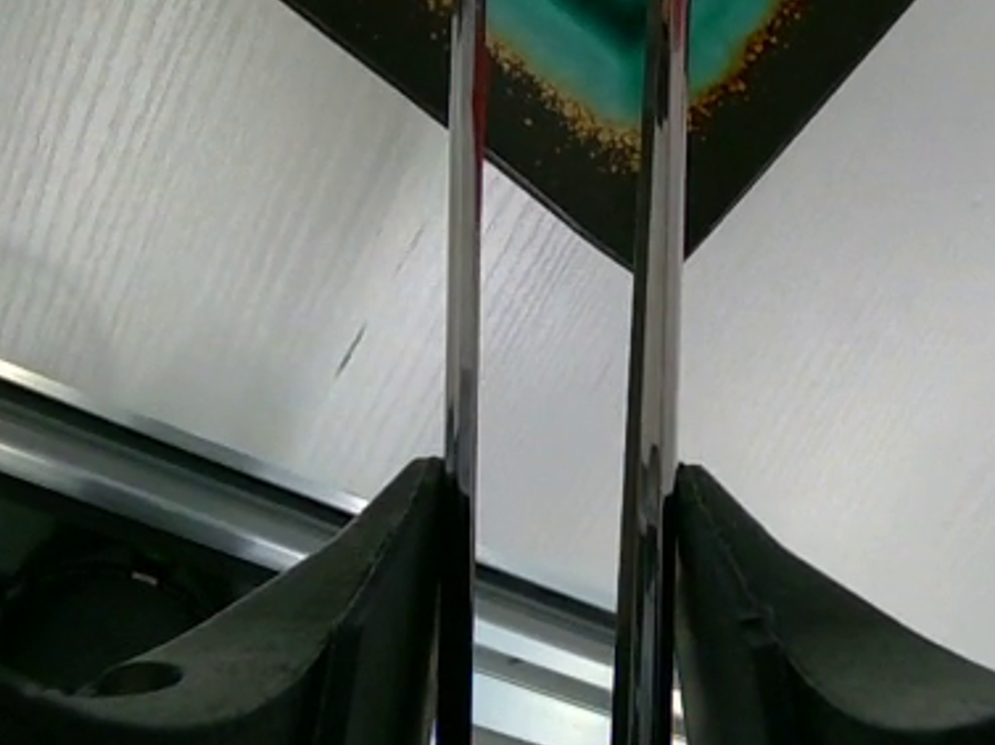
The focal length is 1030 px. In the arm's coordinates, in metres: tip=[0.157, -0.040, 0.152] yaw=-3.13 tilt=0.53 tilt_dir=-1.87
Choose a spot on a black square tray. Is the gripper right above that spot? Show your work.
Black square tray: at (560, 141)
Going straight down, the gripper lands at: (477, 243)
Error right in the picture ≈ 0.019 m
Error up in the picture ≈ 0.030 m
Picture right, in the arm's axes = (cos(yaw), sin(yaw)) = (cos(-3.13), sin(-3.13)) = (-1.000, -0.012)
Picture up, in the arm's axes = (-sin(yaw), cos(yaw)) = (0.012, -1.000)
Move = error right * picture right + error up * picture up = 0.019 * (-1.000, -0.012) + 0.030 * (0.012, -1.000) = (-0.019, -0.030) m
New position = tip + move = (0.157, -0.040) + (-0.019, -0.030) = (0.138, -0.070) m
Distance to move = sqrt((-0.019)^2 + (-0.030)^2) = 0.036 m
Lined up (within 0.02 m)? 0.036 >= 0.02, so no
